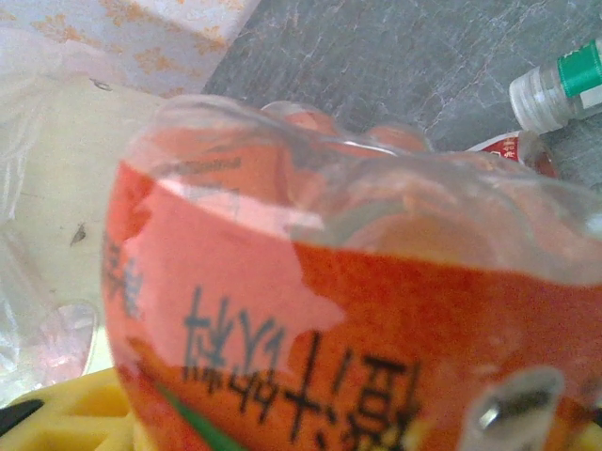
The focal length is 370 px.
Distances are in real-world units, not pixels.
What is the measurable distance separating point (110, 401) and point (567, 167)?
0.286 metres

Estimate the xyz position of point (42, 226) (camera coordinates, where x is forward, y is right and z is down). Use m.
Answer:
(0.191, -0.137, 0.002)

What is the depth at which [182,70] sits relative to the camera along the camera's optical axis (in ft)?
1.985

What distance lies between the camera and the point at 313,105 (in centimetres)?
43.3

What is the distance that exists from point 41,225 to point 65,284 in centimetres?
3.4

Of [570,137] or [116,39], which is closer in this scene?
[570,137]

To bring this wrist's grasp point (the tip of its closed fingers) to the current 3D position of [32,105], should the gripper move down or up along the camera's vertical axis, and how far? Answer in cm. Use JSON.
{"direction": "up", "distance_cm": 10.1}

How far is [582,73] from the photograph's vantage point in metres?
0.200

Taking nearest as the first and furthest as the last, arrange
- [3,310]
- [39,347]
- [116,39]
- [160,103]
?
[3,310]
[39,347]
[160,103]
[116,39]

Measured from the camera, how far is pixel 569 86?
0.674ft

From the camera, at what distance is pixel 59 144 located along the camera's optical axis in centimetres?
20.5

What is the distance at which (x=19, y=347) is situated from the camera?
0.637 ft

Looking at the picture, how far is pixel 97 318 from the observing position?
221mm

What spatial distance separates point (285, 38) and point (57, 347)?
0.424 meters

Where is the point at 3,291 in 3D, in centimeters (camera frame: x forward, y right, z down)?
(18.0, -14.9, 3.4)

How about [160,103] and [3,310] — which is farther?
[160,103]

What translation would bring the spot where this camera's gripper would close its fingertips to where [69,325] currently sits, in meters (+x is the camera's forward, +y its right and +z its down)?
(0.116, -0.136, 0.024)

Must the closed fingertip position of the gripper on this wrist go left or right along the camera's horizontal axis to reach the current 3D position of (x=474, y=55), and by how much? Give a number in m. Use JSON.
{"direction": "right", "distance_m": 0.136}

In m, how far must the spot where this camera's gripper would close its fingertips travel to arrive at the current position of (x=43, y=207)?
0.175

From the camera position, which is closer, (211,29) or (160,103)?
(160,103)

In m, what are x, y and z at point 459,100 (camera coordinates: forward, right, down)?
(0.302, 0.128, -0.101)

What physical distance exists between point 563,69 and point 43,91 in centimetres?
30.1

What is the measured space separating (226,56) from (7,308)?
51.1cm

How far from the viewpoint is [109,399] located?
0.070 meters

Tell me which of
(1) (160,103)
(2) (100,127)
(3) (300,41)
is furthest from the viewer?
(3) (300,41)

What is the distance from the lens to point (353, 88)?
1.272 ft

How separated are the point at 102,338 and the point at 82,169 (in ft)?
0.350
